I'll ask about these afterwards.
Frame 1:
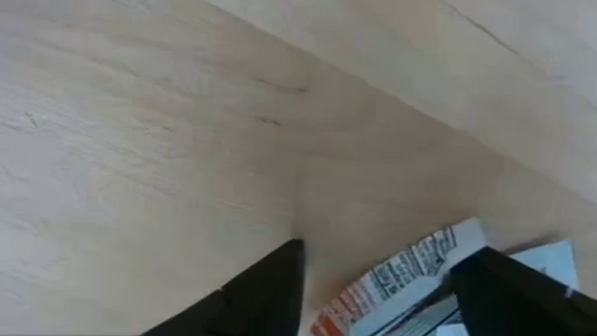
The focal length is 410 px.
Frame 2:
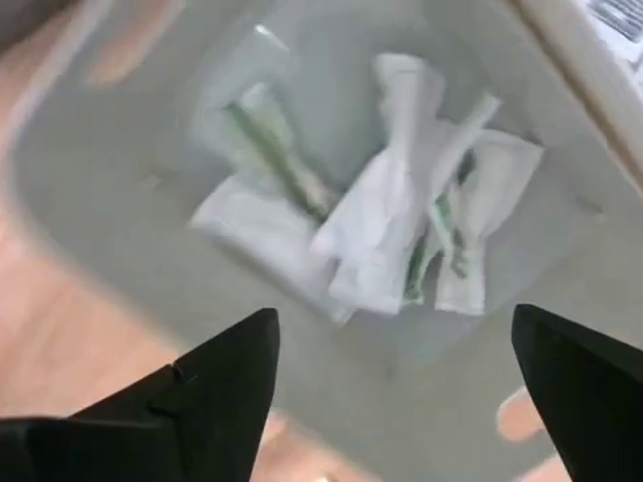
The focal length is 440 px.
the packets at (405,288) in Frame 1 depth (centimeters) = 10
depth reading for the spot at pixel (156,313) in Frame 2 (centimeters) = 15
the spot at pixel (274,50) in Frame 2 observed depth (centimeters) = 17
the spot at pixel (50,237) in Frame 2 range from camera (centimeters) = 14
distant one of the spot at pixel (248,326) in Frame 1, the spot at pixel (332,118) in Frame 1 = spot at pixel (332,118) in Frame 1
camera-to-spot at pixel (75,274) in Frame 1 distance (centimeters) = 12
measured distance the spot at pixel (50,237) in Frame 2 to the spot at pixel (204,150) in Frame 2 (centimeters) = 7
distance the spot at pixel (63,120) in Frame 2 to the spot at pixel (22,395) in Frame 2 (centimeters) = 19
